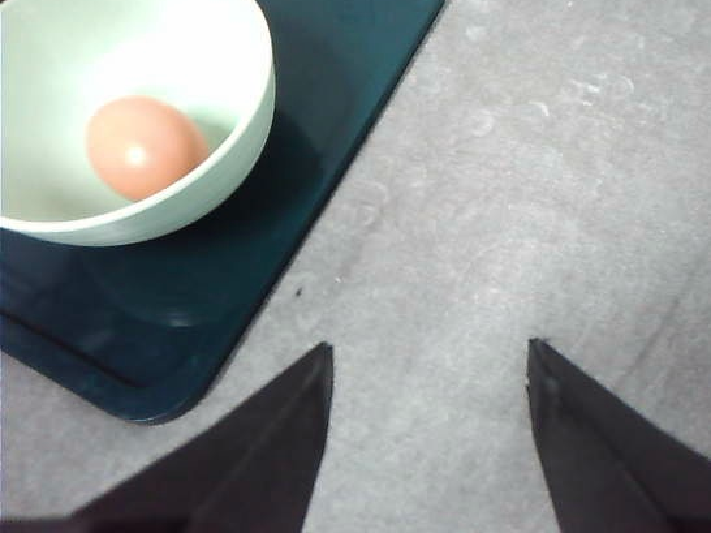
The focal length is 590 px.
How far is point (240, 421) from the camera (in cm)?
9.0
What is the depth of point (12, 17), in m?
0.243
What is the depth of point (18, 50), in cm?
24.7
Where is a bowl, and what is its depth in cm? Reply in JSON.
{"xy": [163, 28], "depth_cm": 26.8}
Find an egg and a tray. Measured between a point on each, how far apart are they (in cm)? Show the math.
Egg: pixel (146, 145), depth ≈ 23.4 cm
Tray: pixel (134, 325), depth ≈ 24.5 cm
Offset across the image ≈ 7.4 cm
Depth offset = 24.5 − 23.4 = 1.1 cm
Straight-line distance = √(offset across the image² + depth offset²) = √(7.4² + 1.1²) = 7.5 cm
